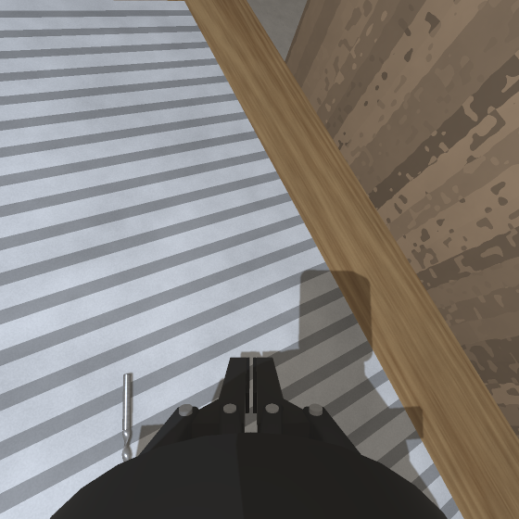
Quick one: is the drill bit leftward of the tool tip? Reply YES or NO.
YES.
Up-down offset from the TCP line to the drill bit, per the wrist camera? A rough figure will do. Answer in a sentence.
In tool coordinates, the vertical delta from the gripper's pointing axis to the drill bit is 2 cm down.
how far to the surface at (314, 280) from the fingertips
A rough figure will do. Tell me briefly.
Distance from the fingertips to the surface at (314, 280): 8 cm.
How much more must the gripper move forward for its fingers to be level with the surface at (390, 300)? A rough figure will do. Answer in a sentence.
To be level with the surface at (390, 300), the gripper must still advance 7 cm.
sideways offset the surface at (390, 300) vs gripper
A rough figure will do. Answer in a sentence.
Taken left-right from the claw, the surface at (390, 300) is located 10 cm right.
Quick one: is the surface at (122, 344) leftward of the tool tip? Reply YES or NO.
YES.
